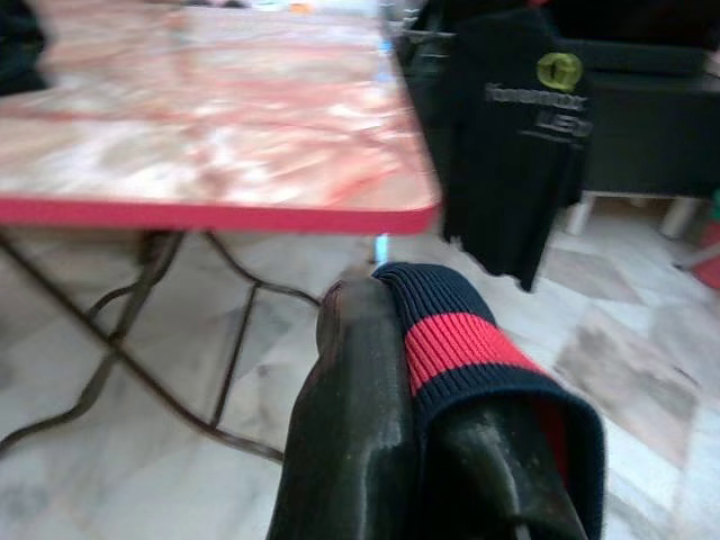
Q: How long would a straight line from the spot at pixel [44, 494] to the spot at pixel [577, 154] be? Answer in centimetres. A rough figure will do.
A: Straight line: 114 cm.
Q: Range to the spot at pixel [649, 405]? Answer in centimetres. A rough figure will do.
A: Maybe 103 cm.
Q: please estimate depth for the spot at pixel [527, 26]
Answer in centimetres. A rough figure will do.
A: The spot at pixel [527, 26] sits about 82 cm away.
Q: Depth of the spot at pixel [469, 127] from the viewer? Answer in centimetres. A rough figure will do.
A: It's about 98 cm away.
